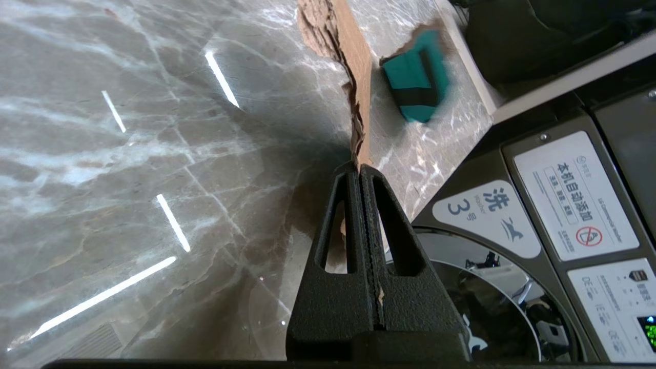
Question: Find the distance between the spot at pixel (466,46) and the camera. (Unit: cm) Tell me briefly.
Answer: 58.1cm.

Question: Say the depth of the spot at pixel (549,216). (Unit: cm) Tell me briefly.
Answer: Looks like 51.7cm.

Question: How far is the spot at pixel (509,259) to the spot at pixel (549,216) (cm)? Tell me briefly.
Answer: Somewhere around 10.2cm.

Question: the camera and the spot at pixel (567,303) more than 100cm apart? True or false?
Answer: false

